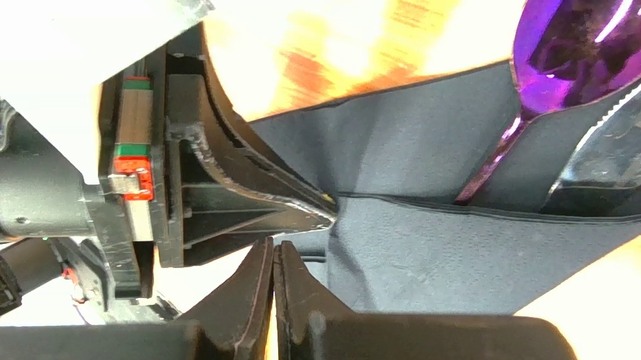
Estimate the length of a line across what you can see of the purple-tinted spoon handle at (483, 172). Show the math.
True size ≈ 4.3 cm
Endpoints: (460, 204), (524, 117)
Size in the image = √((524 − 460)² + (204 − 117)²) = 108 px
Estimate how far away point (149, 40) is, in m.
0.083
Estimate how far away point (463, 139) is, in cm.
16.4
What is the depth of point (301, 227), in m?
0.209
